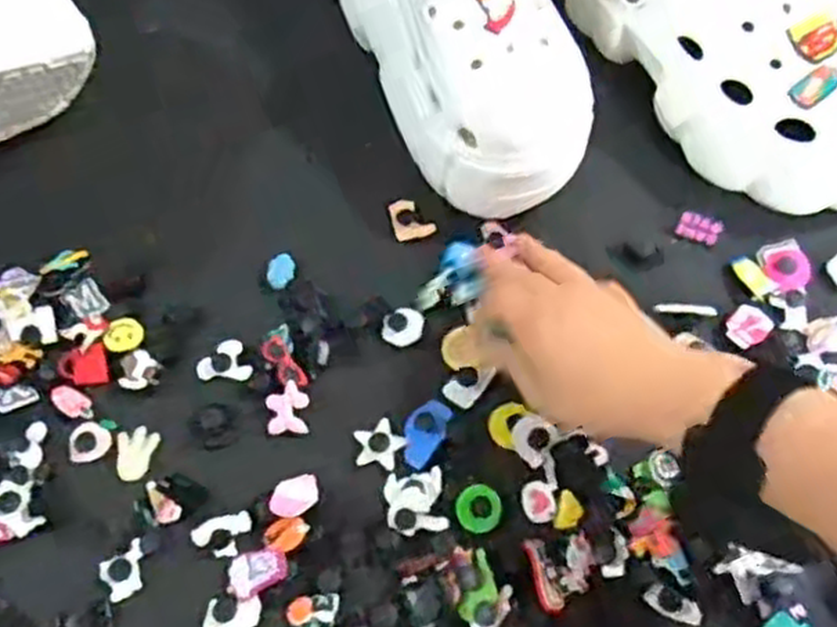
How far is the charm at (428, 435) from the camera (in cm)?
46.5
